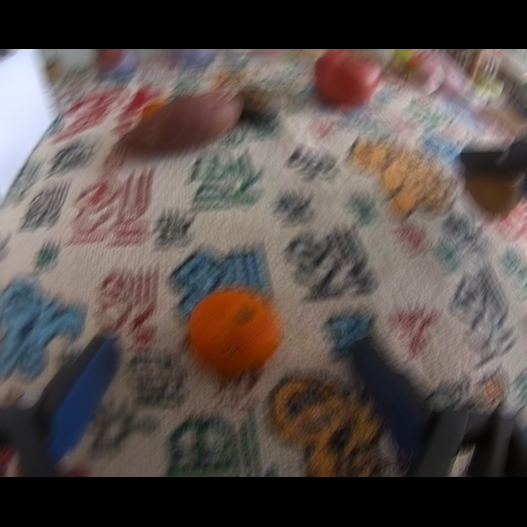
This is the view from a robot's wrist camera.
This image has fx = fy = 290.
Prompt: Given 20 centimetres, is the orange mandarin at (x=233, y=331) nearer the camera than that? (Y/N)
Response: Y.

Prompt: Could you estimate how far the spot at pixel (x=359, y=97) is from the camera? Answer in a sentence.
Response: Measured from the camera, the spot at pixel (x=359, y=97) is 23.4 centimetres away.

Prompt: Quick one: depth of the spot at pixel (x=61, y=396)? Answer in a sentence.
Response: The spot at pixel (x=61, y=396) sits 6.0 centimetres from the camera.

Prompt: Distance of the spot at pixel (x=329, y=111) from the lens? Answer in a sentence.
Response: The spot at pixel (x=329, y=111) lies at roughly 24.8 centimetres from the camera.

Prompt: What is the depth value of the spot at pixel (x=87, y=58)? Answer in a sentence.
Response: From where the picture was taken, the spot at pixel (x=87, y=58) is about 173.4 centimetres away.

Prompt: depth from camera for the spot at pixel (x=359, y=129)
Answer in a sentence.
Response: From the viewpoint of this photo, the spot at pixel (x=359, y=129) is 23.1 centimetres away.

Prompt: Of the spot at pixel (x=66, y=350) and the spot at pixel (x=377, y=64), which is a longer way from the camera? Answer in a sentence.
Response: Between the spot at pixel (x=66, y=350) and the spot at pixel (x=377, y=64), the more distant from the lens is the spot at pixel (x=377, y=64).

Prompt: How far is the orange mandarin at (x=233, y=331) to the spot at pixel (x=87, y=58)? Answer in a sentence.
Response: The distance from the orange mandarin at (x=233, y=331) to the spot at pixel (x=87, y=58) is 292.1 centimetres.

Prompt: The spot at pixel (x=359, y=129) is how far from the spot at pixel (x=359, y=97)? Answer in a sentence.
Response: The distance from the spot at pixel (x=359, y=97) to the spot at pixel (x=359, y=129) is 3.8 centimetres.

